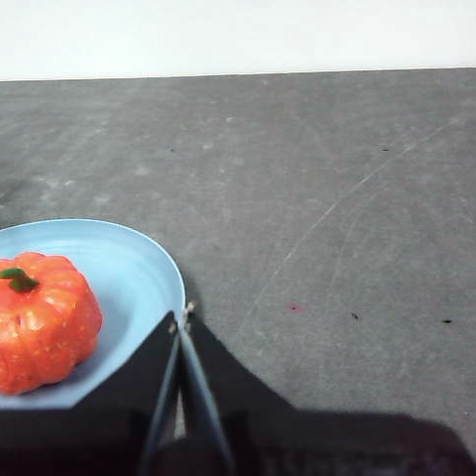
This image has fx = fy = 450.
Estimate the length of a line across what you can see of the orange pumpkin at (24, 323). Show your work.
Real size ≈ 7.6 cm
Opposite edges: (4, 259), (43, 384)
Size in pixels = sqrt((43 - 4)^2 + (384 - 259)^2) = 131 px
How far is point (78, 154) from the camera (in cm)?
51.8
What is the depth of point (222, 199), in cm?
40.9
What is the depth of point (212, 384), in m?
0.087
